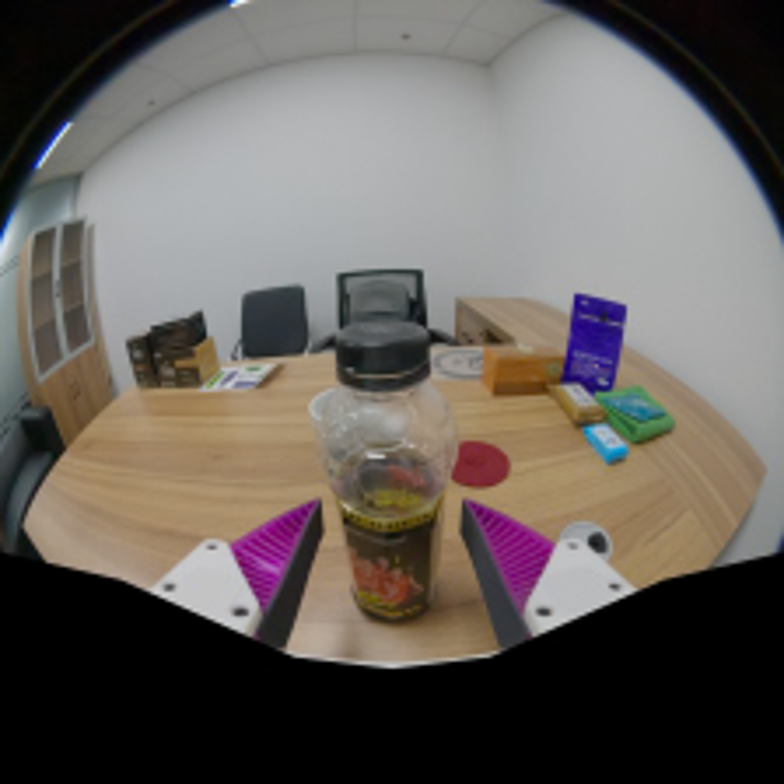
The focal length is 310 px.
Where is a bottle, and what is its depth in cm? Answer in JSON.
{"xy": [386, 435], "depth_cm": 12.3}
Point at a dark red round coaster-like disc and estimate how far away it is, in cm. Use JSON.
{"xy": [481, 463], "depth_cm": 38.1}
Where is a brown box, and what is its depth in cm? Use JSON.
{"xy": [505, 369], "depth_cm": 52.5}
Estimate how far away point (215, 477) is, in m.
0.357
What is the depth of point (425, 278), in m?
1.696
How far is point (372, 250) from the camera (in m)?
1.596
